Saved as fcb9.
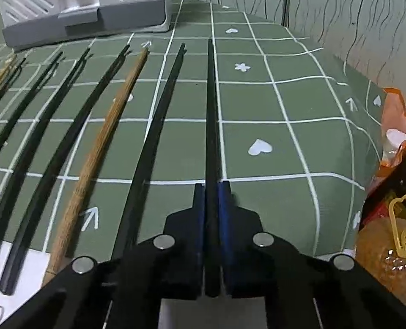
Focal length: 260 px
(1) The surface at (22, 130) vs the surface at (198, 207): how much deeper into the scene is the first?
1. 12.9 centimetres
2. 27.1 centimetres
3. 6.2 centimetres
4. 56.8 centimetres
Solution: 3
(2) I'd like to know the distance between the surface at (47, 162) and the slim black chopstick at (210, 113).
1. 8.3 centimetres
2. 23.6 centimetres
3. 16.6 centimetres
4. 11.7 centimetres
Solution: 4
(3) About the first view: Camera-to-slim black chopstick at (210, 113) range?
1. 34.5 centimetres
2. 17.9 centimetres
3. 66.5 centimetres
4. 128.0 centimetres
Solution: 2
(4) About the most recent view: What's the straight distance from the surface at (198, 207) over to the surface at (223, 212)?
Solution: 1.0 centimetres
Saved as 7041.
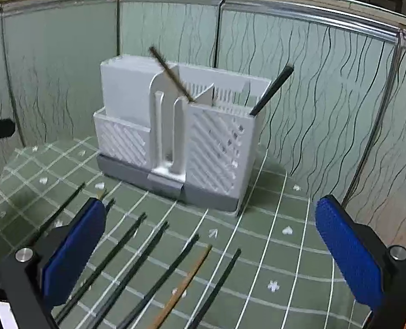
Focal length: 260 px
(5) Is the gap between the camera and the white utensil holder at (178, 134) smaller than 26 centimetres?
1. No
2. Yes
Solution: 1
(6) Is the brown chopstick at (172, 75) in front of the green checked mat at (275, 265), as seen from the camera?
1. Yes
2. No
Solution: 1
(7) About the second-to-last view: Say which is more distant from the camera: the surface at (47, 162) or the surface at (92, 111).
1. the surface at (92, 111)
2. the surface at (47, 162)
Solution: 1
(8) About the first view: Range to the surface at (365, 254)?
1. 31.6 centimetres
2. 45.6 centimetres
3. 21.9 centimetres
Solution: 1
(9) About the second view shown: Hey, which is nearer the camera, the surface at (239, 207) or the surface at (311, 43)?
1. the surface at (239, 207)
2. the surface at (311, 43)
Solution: 1
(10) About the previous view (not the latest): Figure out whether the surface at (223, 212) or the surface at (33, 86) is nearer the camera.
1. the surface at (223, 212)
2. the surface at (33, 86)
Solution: 1
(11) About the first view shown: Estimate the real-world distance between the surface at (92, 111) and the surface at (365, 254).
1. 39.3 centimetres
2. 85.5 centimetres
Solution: 1
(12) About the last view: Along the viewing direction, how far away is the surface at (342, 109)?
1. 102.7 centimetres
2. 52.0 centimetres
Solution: 2
